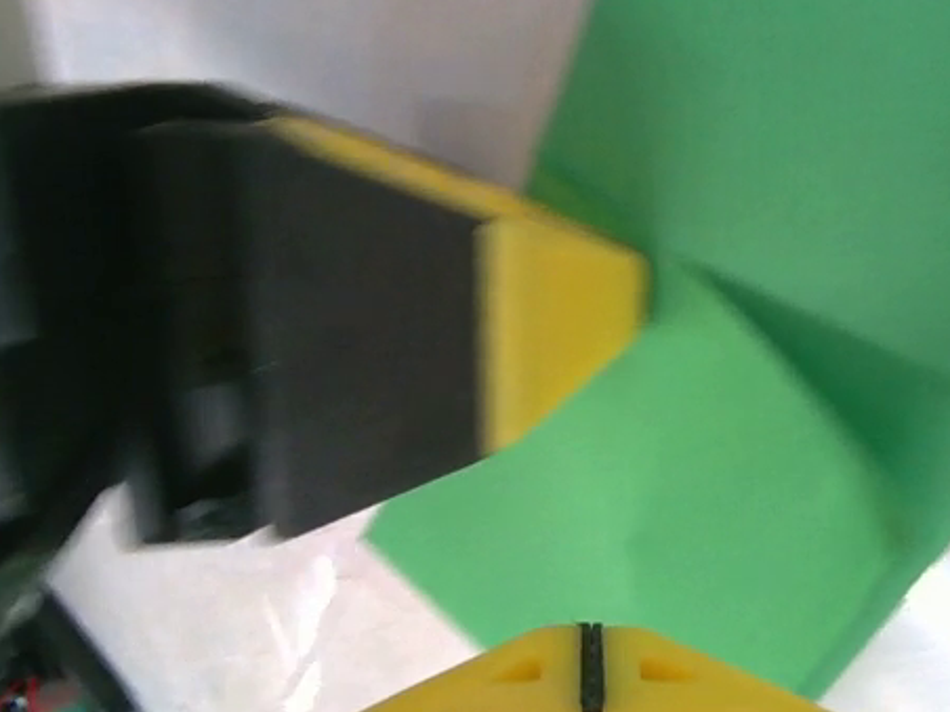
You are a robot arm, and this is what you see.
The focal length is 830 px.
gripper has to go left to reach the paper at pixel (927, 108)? no
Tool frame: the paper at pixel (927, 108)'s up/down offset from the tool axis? Nudge it 5.4 centimeters up.
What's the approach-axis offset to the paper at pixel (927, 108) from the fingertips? 5.1 centimeters forward.
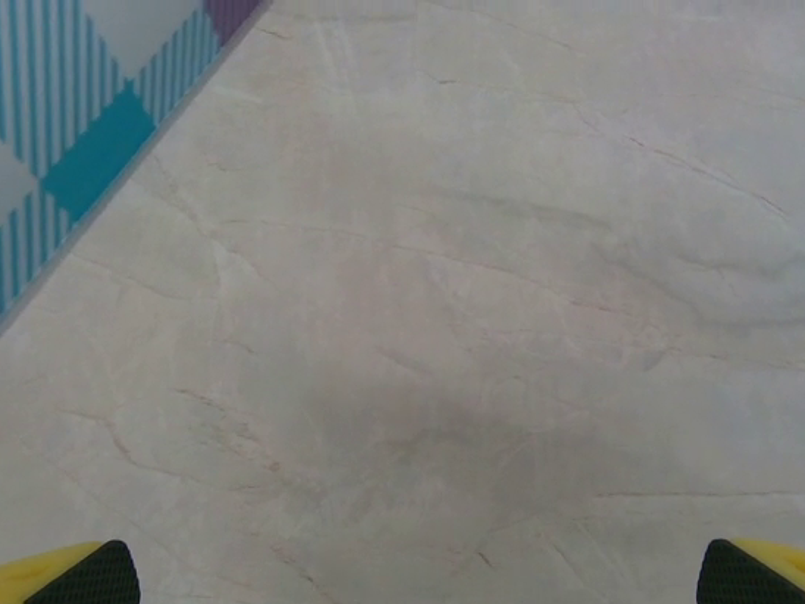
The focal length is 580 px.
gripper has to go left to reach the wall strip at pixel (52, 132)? yes
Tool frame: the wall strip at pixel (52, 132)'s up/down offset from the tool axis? Nudge it 4.4 centimeters up.
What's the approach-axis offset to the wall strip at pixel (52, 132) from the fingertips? 26.9 centimeters forward.
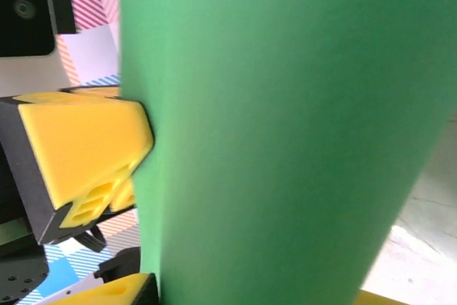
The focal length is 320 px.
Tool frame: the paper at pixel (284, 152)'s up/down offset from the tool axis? Nudge it 5.2 centimeters up.
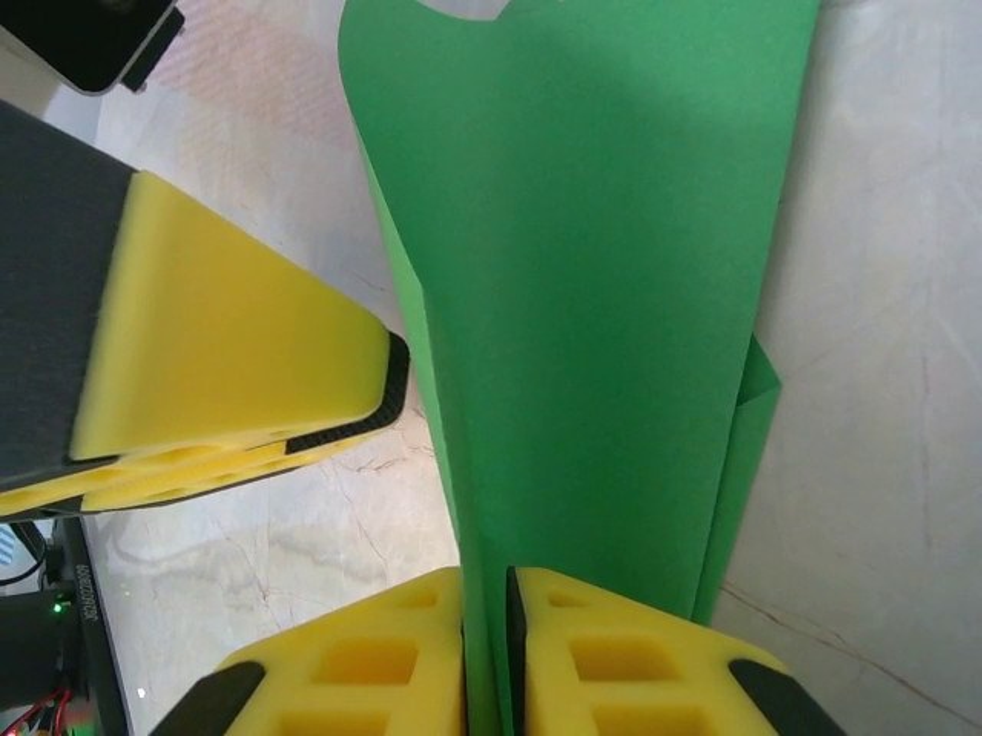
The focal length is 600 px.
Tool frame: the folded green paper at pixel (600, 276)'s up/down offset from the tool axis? Nudge it 4.2 centimeters up.
